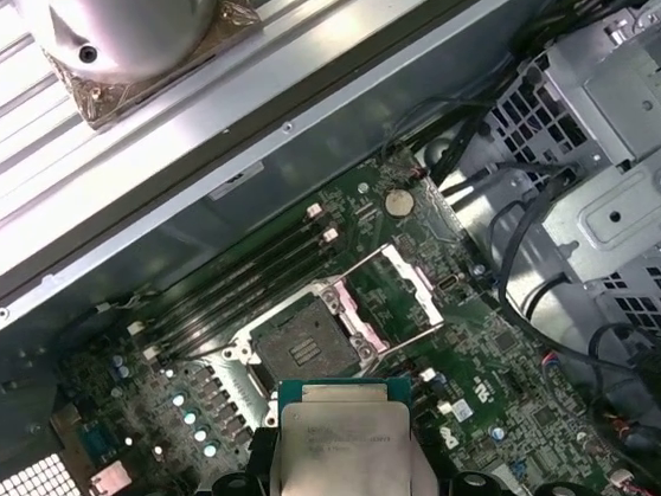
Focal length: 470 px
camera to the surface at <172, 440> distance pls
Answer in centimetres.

32.1 cm

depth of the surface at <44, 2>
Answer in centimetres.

29.3 cm

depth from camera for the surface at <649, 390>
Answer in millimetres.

281 mm

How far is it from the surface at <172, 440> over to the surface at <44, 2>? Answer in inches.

11.8 in

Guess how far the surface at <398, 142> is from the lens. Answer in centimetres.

34.6 cm

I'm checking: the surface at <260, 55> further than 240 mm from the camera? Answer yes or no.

Yes

